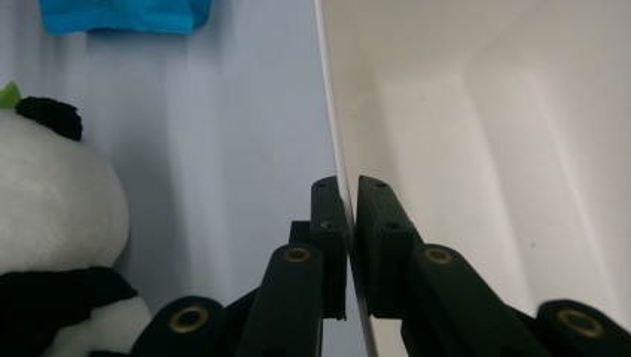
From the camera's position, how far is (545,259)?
0.217m

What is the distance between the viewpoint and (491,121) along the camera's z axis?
0.777 ft

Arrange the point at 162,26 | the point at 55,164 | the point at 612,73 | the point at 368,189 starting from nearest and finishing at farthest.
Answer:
the point at 368,189 → the point at 55,164 → the point at 612,73 → the point at 162,26

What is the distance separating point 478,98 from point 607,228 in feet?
0.392

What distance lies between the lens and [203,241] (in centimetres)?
23.0

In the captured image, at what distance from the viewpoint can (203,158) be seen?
24.4 centimetres

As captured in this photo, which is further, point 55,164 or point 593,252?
point 593,252

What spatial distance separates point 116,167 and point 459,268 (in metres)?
0.254

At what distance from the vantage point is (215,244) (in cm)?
23.0

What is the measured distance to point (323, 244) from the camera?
0.251 ft

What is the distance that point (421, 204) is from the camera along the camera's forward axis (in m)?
0.228

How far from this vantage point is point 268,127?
24.9 centimetres

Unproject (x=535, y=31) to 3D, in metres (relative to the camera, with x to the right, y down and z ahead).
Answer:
(0.146, -0.097, 0.213)

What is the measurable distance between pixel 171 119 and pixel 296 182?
0.362 feet

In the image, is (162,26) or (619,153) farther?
(162,26)

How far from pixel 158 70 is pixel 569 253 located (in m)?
0.331

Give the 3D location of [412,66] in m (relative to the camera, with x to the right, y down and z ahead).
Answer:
(0.073, -0.084, 0.240)
